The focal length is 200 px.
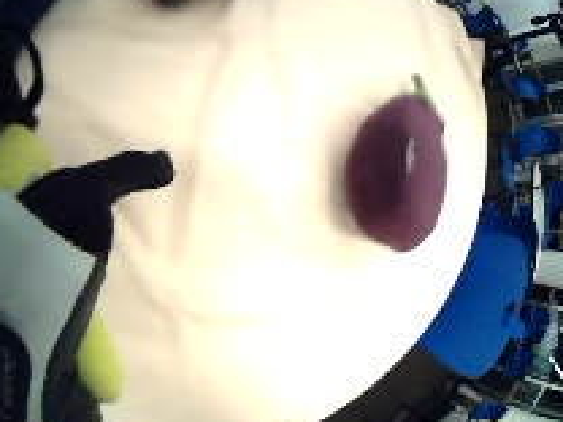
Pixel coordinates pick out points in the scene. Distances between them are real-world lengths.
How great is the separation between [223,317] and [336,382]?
0.17 metres

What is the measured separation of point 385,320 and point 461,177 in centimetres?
27.4

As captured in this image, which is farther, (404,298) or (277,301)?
(404,298)

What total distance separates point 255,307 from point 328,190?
0.12 meters

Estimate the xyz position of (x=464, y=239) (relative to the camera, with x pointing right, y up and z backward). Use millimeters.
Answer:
(321, -41, -277)

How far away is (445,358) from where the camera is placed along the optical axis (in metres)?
0.36

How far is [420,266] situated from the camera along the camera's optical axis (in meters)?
0.23

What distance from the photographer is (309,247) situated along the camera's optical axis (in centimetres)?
16.8

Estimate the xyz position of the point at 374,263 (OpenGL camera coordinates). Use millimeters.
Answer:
(97, -54, -195)

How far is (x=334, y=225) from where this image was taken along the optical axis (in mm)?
177

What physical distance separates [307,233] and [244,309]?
7.9 cm

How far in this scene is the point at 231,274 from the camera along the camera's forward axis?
143 mm

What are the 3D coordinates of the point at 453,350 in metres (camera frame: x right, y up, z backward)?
(0.464, -0.362, -0.354)

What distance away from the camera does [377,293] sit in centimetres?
19.7

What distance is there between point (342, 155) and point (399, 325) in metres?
0.22

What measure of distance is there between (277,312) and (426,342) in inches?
22.00

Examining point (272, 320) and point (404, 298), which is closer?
point (272, 320)

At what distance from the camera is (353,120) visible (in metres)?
0.19

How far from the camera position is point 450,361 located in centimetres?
34.5

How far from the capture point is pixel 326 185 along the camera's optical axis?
0.17 metres
